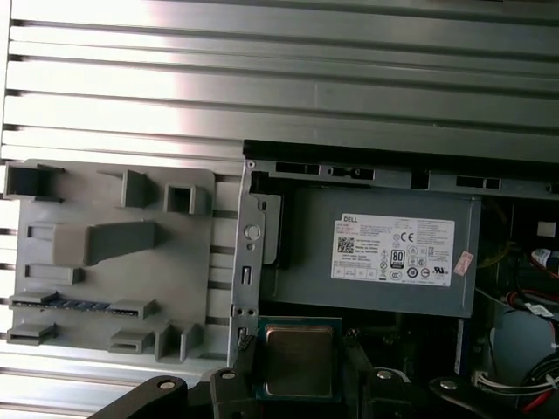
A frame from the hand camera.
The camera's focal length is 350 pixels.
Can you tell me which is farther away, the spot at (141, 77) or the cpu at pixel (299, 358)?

the spot at (141, 77)

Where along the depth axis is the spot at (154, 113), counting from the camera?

around 39 centimeters

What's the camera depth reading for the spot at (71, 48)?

around 39 centimeters

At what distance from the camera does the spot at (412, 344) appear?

around 36 centimeters

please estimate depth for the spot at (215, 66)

around 39 centimeters

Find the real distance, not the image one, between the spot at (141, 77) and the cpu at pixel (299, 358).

around 36 centimeters

